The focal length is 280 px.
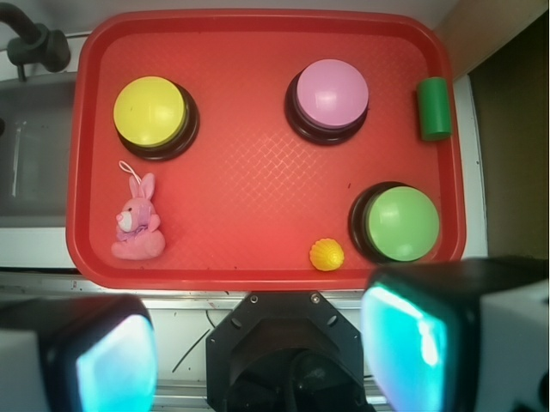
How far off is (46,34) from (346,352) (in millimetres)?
460

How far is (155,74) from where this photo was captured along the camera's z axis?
312 millimetres

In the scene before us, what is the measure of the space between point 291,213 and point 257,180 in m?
0.05

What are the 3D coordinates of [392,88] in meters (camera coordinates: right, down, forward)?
(0.150, -0.139, 0.316)

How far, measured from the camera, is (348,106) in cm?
27.6

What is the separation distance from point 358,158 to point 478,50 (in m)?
0.18

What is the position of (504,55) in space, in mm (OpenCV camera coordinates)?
(270, -172, 280)

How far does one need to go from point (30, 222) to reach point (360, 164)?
376mm

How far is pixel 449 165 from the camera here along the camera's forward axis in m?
0.30

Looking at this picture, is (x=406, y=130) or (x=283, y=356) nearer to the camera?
(x=283, y=356)

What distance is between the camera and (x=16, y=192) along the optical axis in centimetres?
30.8

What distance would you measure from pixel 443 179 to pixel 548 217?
0.11 metres

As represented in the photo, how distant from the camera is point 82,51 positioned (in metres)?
0.30

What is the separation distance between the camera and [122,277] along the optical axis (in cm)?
28.4

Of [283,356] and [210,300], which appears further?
[210,300]

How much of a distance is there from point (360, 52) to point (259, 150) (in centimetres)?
16.8

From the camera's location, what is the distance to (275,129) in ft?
1.01

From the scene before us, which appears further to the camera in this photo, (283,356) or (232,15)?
(232,15)

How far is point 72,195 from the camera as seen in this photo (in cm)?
28.3

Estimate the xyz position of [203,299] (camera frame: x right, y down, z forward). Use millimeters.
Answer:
(-61, 94, 299)

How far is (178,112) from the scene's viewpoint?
272 mm
